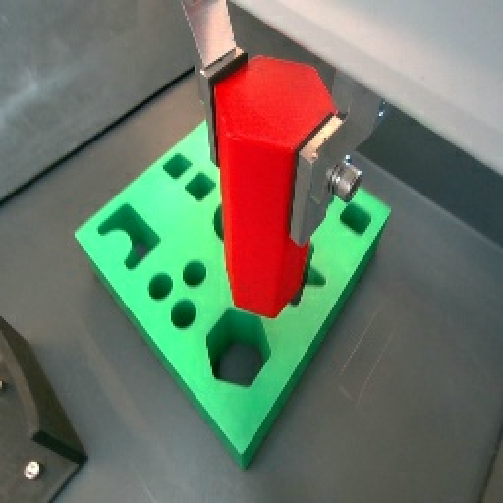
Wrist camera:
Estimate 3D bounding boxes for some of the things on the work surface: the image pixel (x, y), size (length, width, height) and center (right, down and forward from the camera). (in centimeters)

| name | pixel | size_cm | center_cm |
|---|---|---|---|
| green block with holes | [158, 246] | [23.5, 22.9, 4.9] | [-2.0, -0.3, 32.8] |

